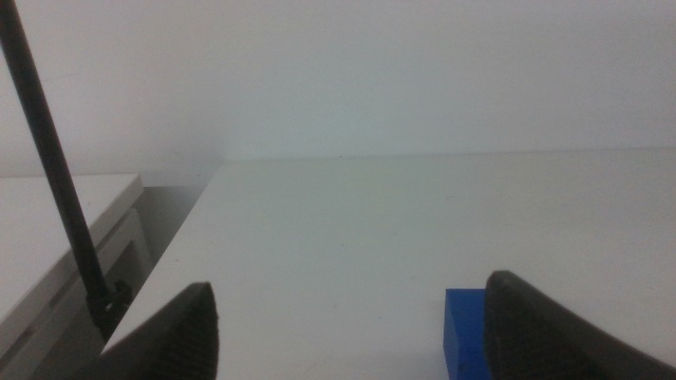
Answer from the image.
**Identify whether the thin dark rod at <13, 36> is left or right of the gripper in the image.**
left

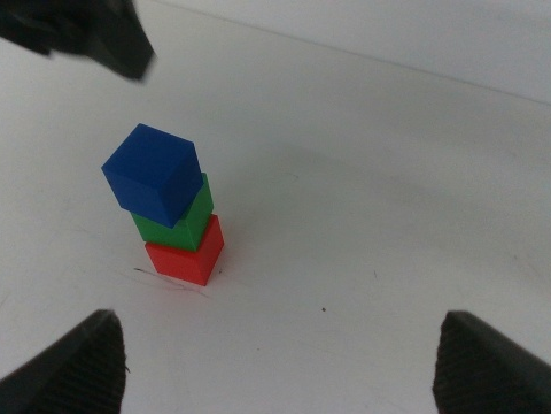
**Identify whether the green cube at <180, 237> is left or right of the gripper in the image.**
left

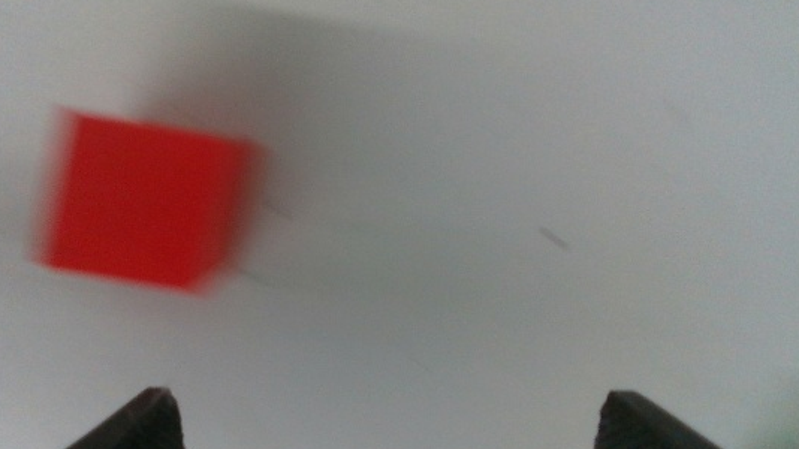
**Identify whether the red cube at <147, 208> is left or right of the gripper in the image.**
left

